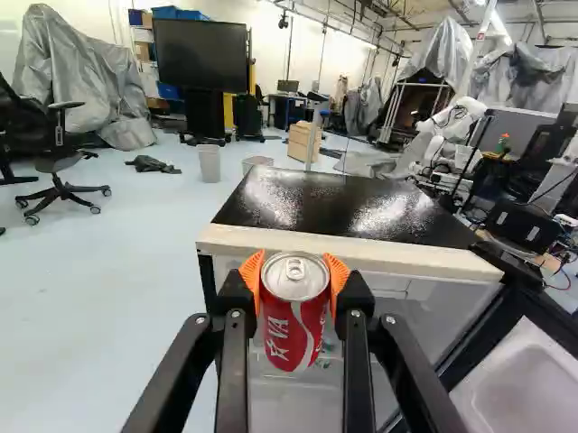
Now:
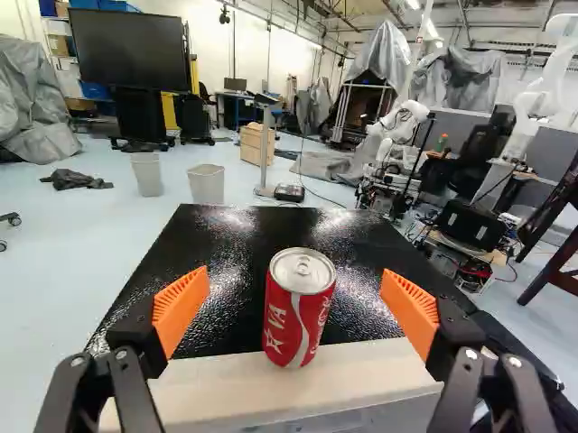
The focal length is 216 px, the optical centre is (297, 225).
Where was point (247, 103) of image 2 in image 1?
[297, 103]
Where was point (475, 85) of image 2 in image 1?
[545, 84]
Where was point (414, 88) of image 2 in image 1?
[474, 87]
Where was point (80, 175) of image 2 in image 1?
[156, 161]
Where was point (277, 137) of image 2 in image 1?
[323, 137]
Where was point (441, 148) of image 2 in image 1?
[500, 149]
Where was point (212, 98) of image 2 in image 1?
[266, 99]
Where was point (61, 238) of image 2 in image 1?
[142, 208]
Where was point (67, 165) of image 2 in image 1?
[145, 153]
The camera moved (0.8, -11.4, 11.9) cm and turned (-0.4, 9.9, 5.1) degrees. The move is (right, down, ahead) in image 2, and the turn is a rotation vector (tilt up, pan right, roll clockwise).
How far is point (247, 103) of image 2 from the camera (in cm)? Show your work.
Same point in image 1: (297, 103)
Lens distortion: small
With the camera's turn undone = (297, 103) rotated by (0.4, -9.9, -5.1) degrees = (248, 101)
Parallax in y = 101 - 103 = -2 px, too small to triangulate
Depth by eye ≈ 616.5 cm
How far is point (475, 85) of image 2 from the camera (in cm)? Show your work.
Same point in image 1: (545, 84)
Lens distortion: too large to triangulate
Depth by eye ≈ 302.8 cm
